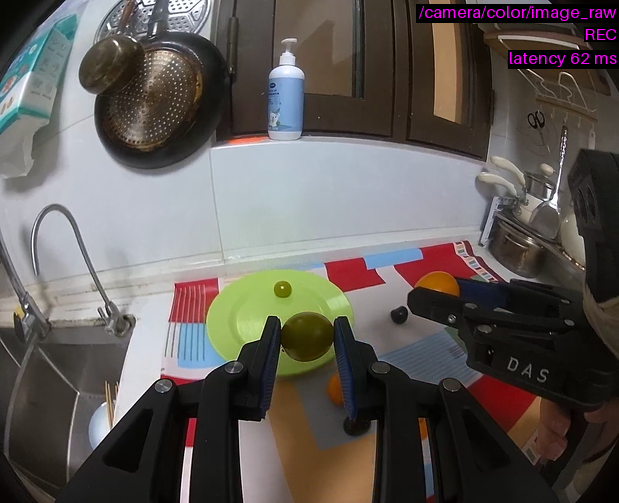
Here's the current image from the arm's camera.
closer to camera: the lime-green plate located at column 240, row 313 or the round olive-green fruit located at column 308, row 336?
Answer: The round olive-green fruit
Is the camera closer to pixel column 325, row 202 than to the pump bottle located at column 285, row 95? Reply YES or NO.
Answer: NO
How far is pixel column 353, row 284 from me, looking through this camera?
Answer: Approximately 44.3 centimetres
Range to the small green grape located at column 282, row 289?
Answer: Approximately 39.4 centimetres
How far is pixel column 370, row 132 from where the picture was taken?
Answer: Approximately 44.0 centimetres
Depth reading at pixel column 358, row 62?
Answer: Approximately 36.1 centimetres
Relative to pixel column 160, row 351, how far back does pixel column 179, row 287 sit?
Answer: Approximately 10.3 centimetres
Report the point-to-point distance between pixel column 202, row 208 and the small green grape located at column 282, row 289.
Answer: Approximately 19.5 centimetres
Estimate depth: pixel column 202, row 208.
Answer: Approximately 36.8 centimetres
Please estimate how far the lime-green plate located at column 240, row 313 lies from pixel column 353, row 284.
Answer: Approximately 21.4 centimetres
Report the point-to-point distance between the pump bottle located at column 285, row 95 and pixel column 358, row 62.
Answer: Approximately 21.7 centimetres
